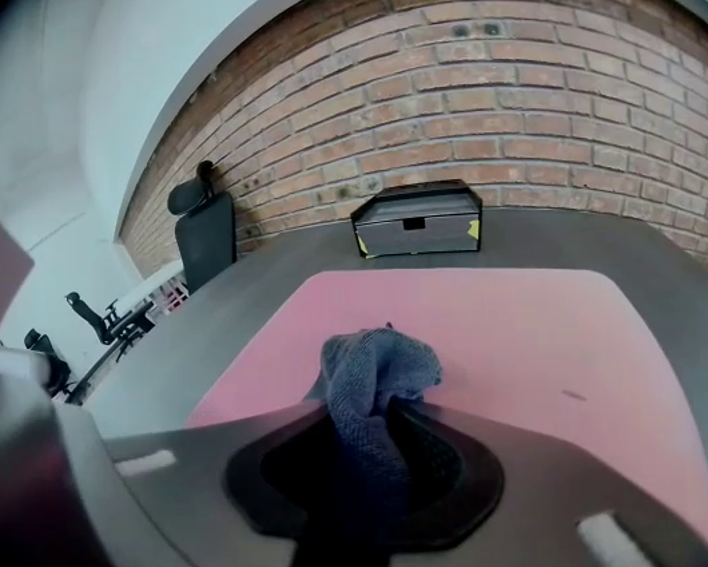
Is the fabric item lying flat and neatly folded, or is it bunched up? The fabric item is bunched up.
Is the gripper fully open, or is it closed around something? The gripper appears to be closed around a piece of cloth.
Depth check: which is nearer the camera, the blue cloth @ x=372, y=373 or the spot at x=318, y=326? It's the blue cloth @ x=372, y=373.
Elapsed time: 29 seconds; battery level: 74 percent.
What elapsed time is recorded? 29 seconds
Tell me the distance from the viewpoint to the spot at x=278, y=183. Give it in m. Its depth is about 0.654 m.
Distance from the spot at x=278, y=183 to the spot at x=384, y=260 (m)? Around 0.547 m, point to point.
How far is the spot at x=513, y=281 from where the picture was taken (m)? 0.200 m from the camera.
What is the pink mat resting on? The pink mat is resting on a dark grey tabletop.
